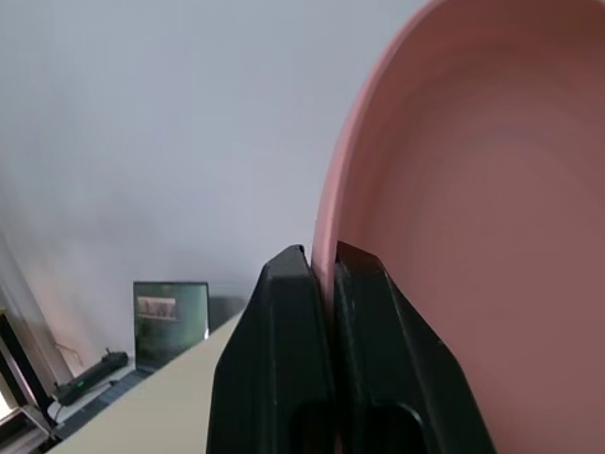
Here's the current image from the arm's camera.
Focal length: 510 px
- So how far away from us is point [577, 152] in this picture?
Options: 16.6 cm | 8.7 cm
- 16.6 cm
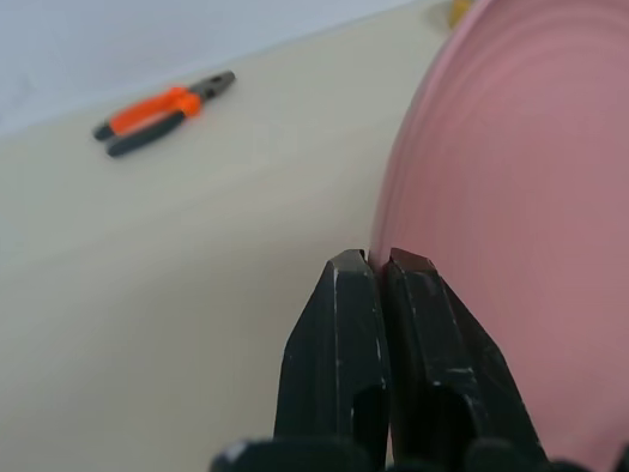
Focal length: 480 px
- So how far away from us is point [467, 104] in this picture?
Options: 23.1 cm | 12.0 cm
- 12.0 cm
